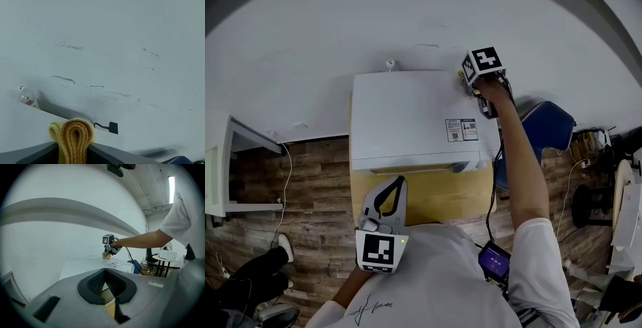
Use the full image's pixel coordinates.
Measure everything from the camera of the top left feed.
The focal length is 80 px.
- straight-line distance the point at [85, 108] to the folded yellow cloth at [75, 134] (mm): 238
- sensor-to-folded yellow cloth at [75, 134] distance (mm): 71
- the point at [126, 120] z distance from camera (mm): 316
